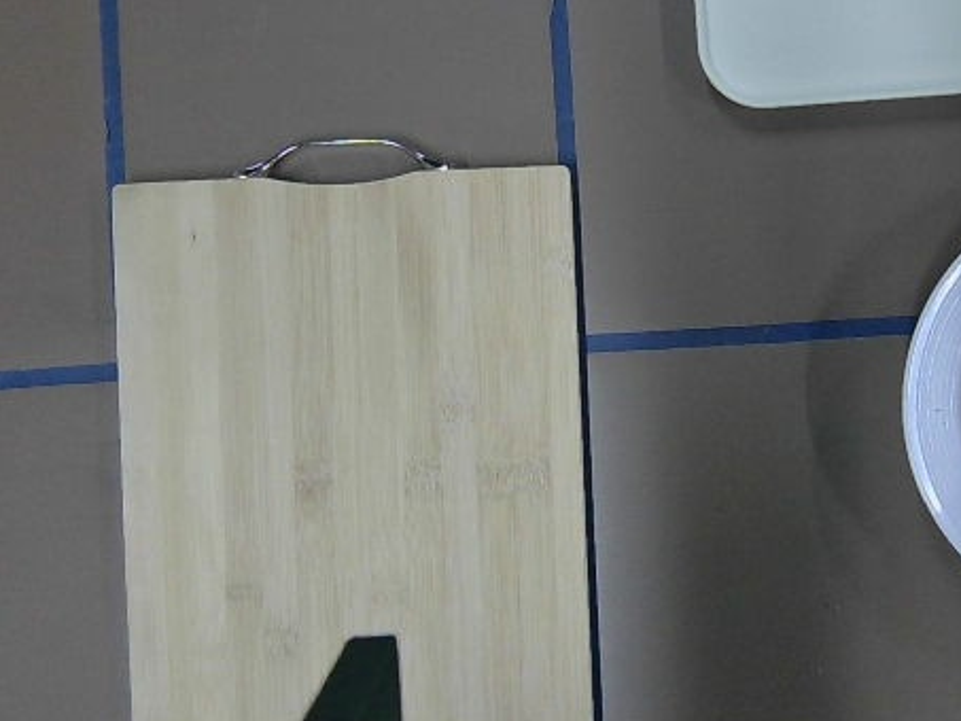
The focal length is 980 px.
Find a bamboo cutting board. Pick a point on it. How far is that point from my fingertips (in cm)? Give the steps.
Where the fingertips would meet: at (690, 659), depth ~ 16.0 cm
Bamboo cutting board: at (351, 361), depth ~ 52.0 cm
Forward = object depth - fingertip depth = 52.0 - 16.0 = 36.0 cm
Right of the fingertips ~ -15.2 cm
Down from the fingertips ~ -2.9 cm
Distance = sqrt(forward**2 + right**2 + down**2) = sqrt(36.0**2 + (-15.2)**2 + (-2.9)**2) = 39.2 cm
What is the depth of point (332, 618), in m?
0.52
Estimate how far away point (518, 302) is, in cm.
51.9
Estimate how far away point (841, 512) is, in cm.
52.5
